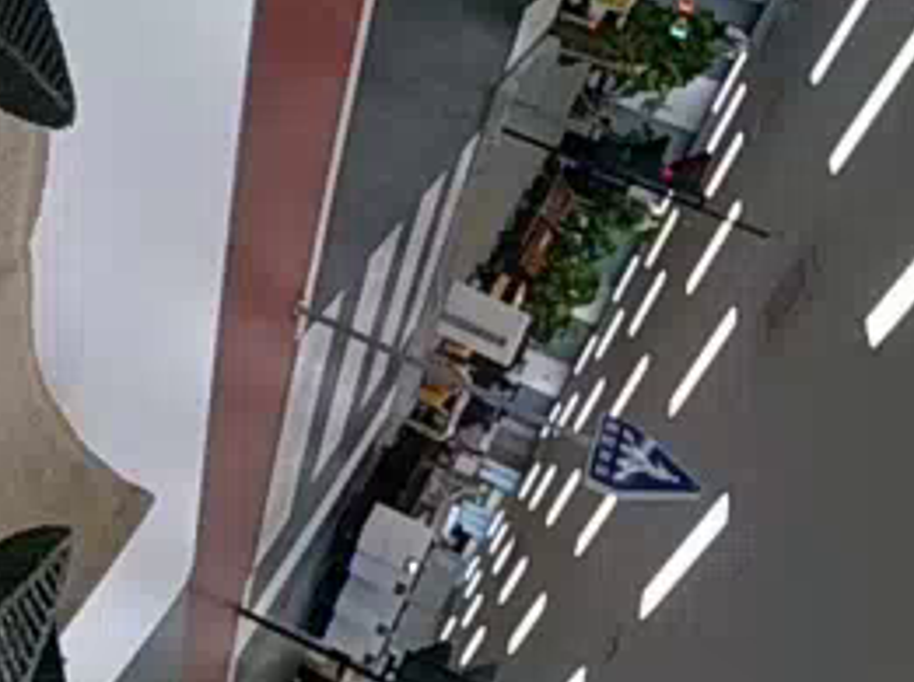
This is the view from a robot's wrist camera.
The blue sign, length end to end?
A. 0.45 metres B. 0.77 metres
A. 0.45 metres
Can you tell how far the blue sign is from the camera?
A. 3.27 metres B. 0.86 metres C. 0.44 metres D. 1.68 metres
A. 3.27 metres
